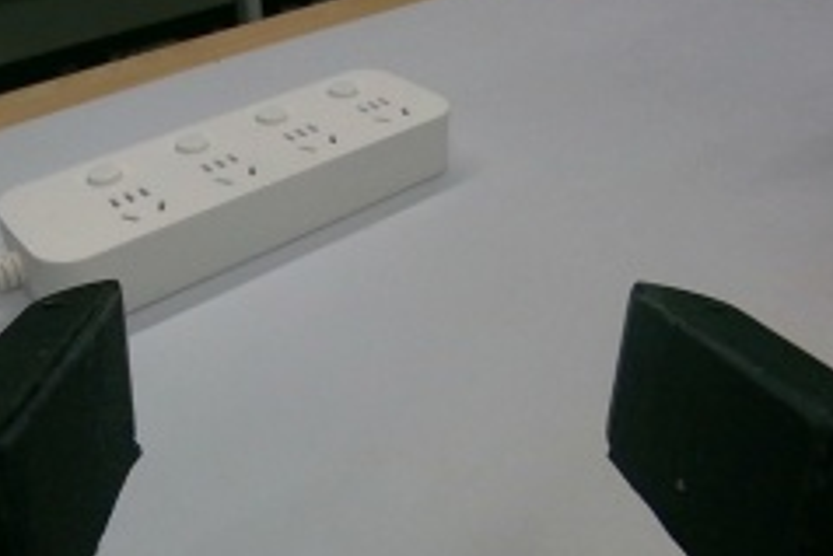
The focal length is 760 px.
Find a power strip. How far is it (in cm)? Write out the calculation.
Pixel: (232, 173)
Edge pixels: (19, 267), (445, 117)
Apparent size = √((445 - 19)² + (267 - 117)²) = 452 px
True size ≈ 19.7 cm
Depth = focal length · true size / apparent size = 760 · 19.7 / 452 = 33.1 cm
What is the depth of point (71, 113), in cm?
43.7
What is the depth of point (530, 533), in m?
0.216
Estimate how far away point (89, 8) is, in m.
1.958
